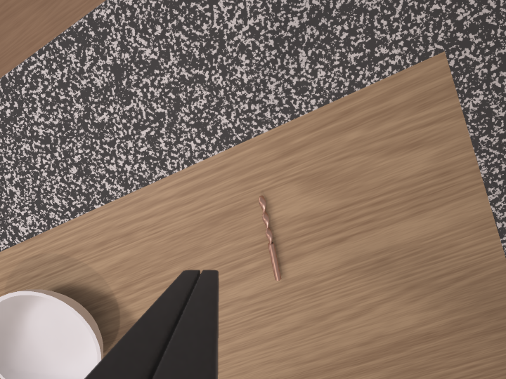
Tell me which way, left or right, the TCP should go for the bowl seen at (46, 337). Format: JSON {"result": "left"}
What is the depth value of the bowl seen at (46, 337) in m? Format: JSON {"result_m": 0.21}
What movement along the gripper's own three axes takes its tips to the surface at (185, 128) in m? Format: JSON Positive means left and up and forward. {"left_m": 0.02, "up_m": 0.06, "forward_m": 0.08}
Tool tip moves 0.13 m along its heading. Still short of the drill bit seen at (270, 238) afterwards? Format: JSON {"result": false}
What planar nudge makes the fingers point straight at the surface at (336, 75) in m? Format: JSON Use signs: + is left and up. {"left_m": -0.07, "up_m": 0.09}
